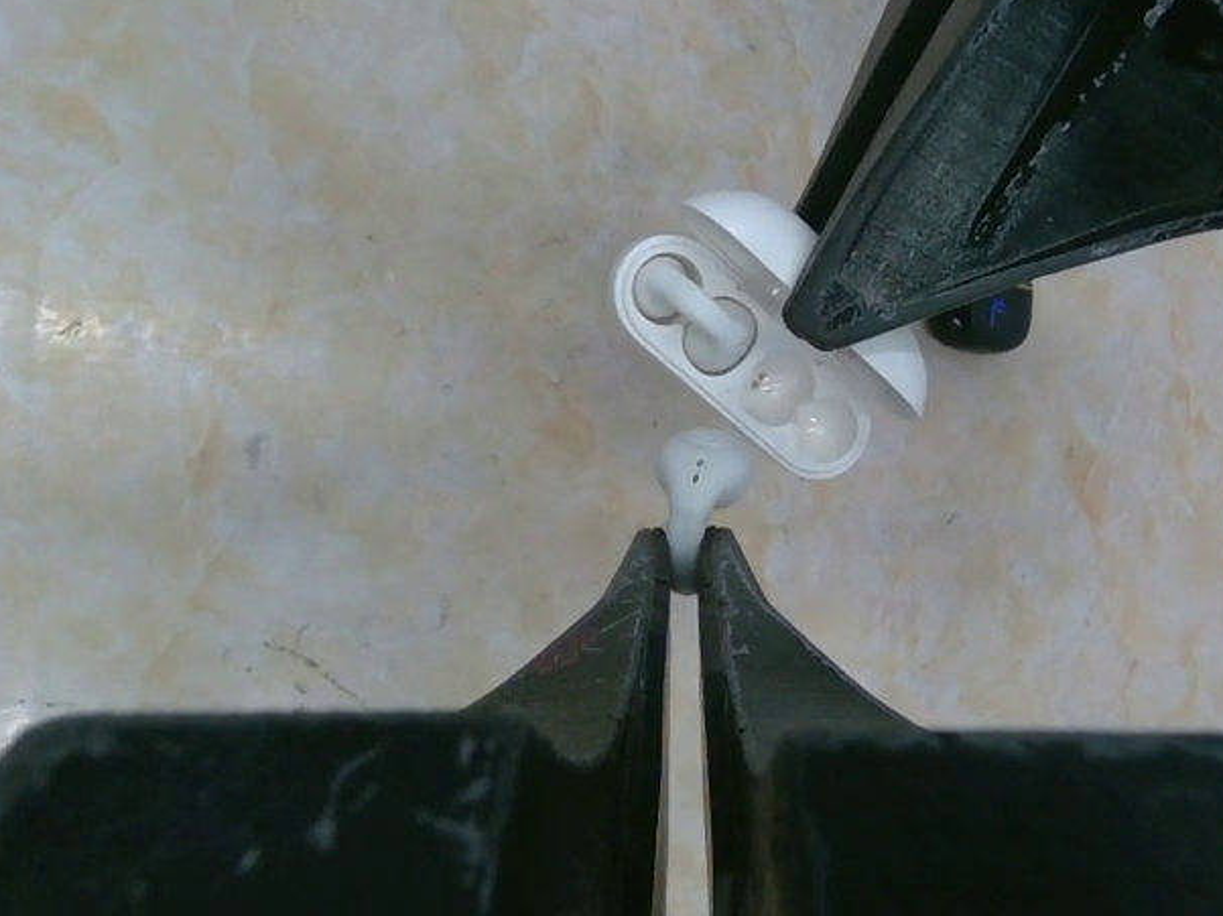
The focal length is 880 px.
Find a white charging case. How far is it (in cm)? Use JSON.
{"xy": [799, 393], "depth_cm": 18.0}
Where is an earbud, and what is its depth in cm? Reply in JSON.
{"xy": [703, 458], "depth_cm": 14.3}
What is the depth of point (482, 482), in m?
0.30
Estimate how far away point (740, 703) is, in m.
0.08
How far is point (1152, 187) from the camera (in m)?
0.15
